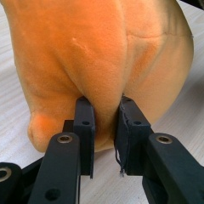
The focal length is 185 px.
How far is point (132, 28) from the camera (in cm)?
10.4
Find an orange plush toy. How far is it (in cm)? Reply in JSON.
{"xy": [94, 51], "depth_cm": 8.3}
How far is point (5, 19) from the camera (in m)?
0.259
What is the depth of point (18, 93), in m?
0.180
